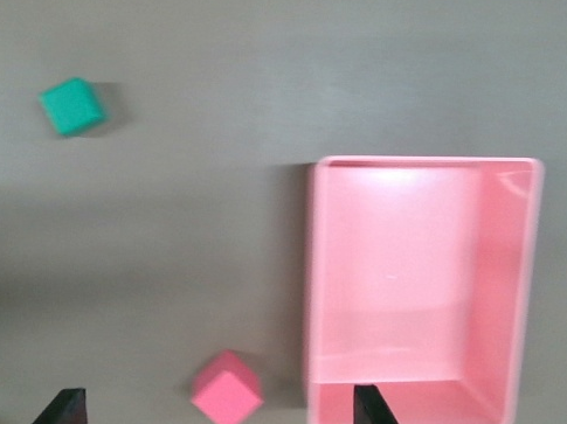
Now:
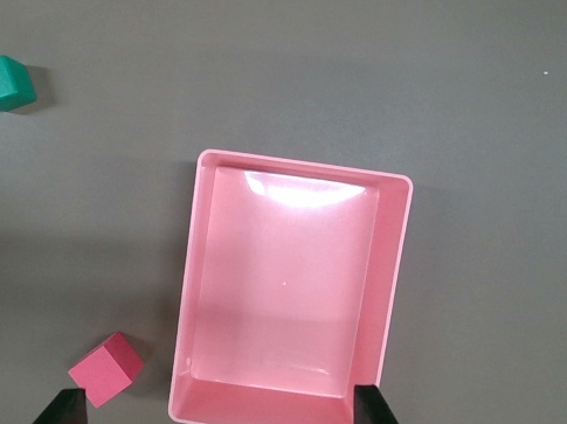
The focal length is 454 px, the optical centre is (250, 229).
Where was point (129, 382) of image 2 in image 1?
[255, 400]
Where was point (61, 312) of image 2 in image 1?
[164, 338]
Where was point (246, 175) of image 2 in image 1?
[344, 172]
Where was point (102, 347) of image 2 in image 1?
[221, 370]
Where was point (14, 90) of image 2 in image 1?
[93, 114]
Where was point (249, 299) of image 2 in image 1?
[358, 297]
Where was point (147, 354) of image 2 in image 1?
[259, 367]
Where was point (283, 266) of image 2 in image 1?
[389, 260]
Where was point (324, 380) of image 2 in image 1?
[437, 364]
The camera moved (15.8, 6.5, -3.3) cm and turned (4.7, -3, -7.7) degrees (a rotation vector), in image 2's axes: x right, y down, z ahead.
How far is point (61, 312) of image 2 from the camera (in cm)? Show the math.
In image 1: (164, 338)
Lens distortion: small
Corrected for the turn = (164, 338) rotated by (-4.7, 3, 7.7) degrees = (170, 366)
Shift in x = 170 - 61 = 109 px
Pixels from centre = 170 - 250 = -80 px
Depth = (focal length * move right - pixels from centre * move ahead) / shift = (454 * 15.8 - (-80) * (-3.3)) / 109 = (7173.2 - 264) / 109 = 6909.2 / 109 = 63.4 cm
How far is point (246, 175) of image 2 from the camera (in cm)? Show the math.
In image 1: (344, 172)
Lens distortion: small
Corrected for the turn = (344, 172) rotated by (-4.7, 3, 7.7) degrees = (373, 224)
Shift in x = 373 - 246 = 127 px
Pixels from centre = 373 - 250 = 123 px
Depth = (focal length * move right - pixels from centre * move ahead) / shift = (454 * 15.8 - 123 * (-3.3)) / 127 = (7173.2 - (-405.9)) / 127 = 7579.1 / 127 = 59.7 cm
